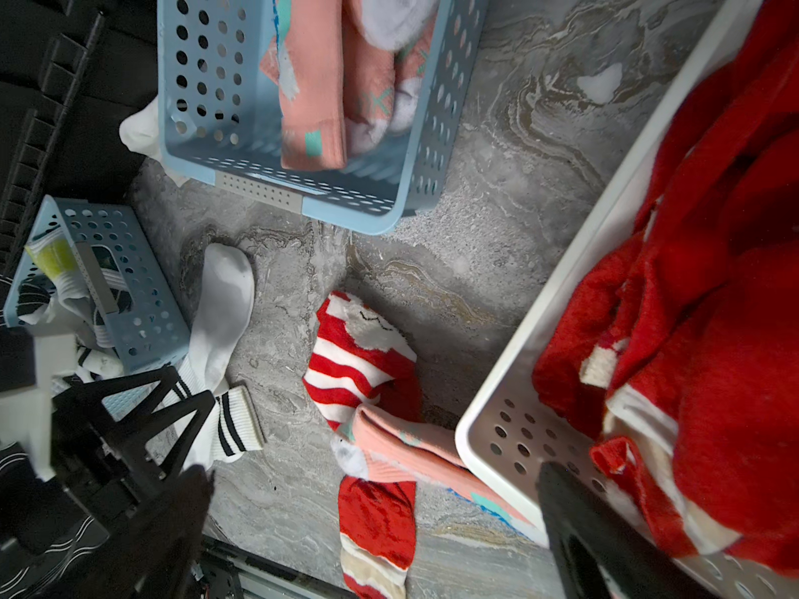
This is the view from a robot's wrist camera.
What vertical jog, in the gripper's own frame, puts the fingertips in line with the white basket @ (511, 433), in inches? down by 2.8 inches
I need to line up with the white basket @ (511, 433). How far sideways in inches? right by 3.1 inches
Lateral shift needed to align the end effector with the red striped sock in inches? left by 0.5 inches
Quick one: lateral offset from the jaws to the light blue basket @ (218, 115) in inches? left by 5.5 inches
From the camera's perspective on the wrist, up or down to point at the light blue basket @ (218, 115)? up
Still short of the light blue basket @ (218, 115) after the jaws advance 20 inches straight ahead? no
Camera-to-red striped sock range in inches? 10.0 inches
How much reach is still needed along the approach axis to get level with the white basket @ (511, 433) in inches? 3.2 inches
